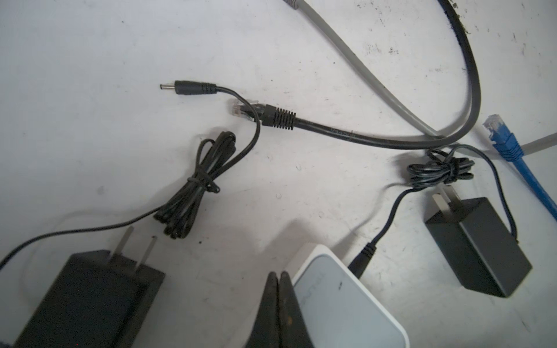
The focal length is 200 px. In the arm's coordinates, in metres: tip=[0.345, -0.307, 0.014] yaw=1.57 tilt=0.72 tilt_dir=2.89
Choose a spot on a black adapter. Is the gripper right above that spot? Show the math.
Black adapter: pixel (480, 249)
Where the gripper would land: (267, 270)
Error right in the image: about 0.131 m
Error up in the image: about 0.009 m
Image right, in the arm's axes = (cos(yaw), sin(yaw)) = (cos(1.57), sin(1.57)) = (0.001, 1.000)
Image up, in the arm's axes = (-sin(yaw), cos(yaw)) = (-1.000, 0.001)
Move = error right * image right + error up * image up = 0.131 * (0.001, 1.000) + 0.009 * (-1.000, 0.001) = (-0.009, 0.131) m
Goal = tip + move = (0.345, -0.307) + (-0.009, 0.131) = (0.336, -0.176) m
Distance to move = sqrt((-0.009)^2 + 0.131^2) = 0.131 m
Lined up (within 0.02 m)? 0.131 >= 0.02, so no
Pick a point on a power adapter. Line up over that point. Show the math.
Power adapter: pixel (93, 307)
Where the gripper would land: (267, 270)
Error right in the image: about -0.075 m
Error up in the image: about -0.004 m
Image right, in the arm's axes = (cos(yaw), sin(yaw)) = (cos(1.57), sin(1.57)) = (0.001, 1.000)
Image up, in the arm's axes = (-sin(yaw), cos(yaw)) = (-1.000, 0.001)
Move = error right * image right + error up * image up = -0.075 * (0.001, 1.000) + (-0.004) * (-1.000, 0.001) = (0.004, -0.075) m
Goal = tip + move = (0.345, -0.307) + (0.004, -0.075) = (0.349, -0.382) m
Distance to move = sqrt(0.004^2 + (-0.075)^2) = 0.075 m
Lined up already (within 0.02 m)? 0.075 >= 0.02, so no
